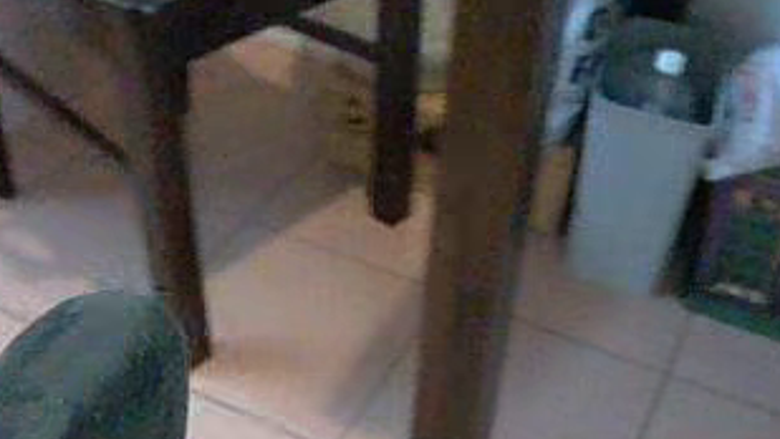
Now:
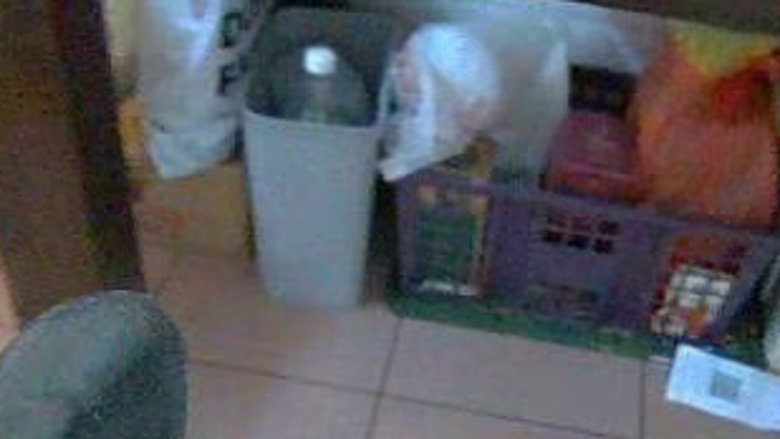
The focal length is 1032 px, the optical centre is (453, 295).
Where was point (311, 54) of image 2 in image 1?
[663, 55]
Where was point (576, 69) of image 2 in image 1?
out of view
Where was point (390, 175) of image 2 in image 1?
[711, 174]
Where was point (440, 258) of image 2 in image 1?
[740, 262]
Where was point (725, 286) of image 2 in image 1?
out of view
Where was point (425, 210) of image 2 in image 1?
[737, 213]
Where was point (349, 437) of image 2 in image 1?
[636, 405]
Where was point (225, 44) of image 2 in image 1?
[588, 37]
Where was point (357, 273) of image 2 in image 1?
[658, 264]
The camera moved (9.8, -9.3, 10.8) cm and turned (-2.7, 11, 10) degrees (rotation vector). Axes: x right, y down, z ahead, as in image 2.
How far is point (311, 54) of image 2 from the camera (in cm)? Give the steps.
Match in image 1: (663, 55)
Lens distortion: small
Without the rotation = (663, 55) rotated by (2.7, -11, -10) degrees = (416, -8)
Parallax in x = 416 - 311 = 105 px
Pixels from centre = 416 - 453 = -37 px
Depth = (focal length * move right - pixels from centre * move ahead) / parallax = (1032 * 9.8 - (-37) * 10.8) / 105 = (10113.6 - (-399.6)) / 105 = 10513.2 / 105 = 100.1 cm
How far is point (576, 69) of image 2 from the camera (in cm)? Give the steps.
Match in image 1: out of view, so can't triangulate
Depth by eye ~ 118.1 cm
